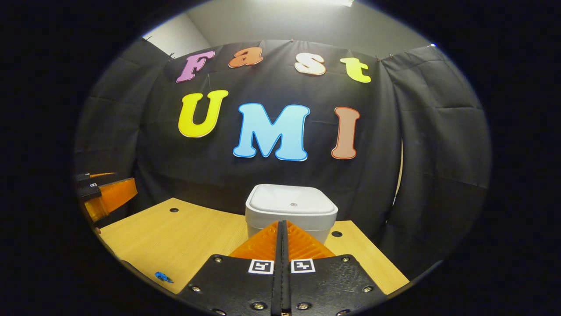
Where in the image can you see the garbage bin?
[291, 217]

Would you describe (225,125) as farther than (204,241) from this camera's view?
Yes

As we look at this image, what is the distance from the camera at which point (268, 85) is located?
1.976ft

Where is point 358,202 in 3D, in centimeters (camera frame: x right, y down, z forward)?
(45.0, 26.3, 69.0)

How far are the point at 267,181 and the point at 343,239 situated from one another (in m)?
0.49

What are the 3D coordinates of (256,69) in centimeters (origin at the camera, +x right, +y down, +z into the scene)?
(-14.0, -58.2, 59.5)

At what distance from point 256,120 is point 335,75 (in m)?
0.54

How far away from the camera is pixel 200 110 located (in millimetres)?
599

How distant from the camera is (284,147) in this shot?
61.2 cm

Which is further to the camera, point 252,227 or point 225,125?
point 225,125

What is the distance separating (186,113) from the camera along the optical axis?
1.933ft

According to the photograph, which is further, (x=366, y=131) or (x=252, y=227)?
(x=366, y=131)

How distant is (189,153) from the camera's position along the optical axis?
24.79 inches

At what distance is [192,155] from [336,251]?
2.814 ft

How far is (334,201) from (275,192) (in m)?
0.49

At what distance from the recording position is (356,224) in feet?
2.24

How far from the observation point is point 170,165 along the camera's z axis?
633 millimetres

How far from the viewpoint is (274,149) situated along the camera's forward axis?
61.9cm

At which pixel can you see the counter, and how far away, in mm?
(184,237), 366 mm
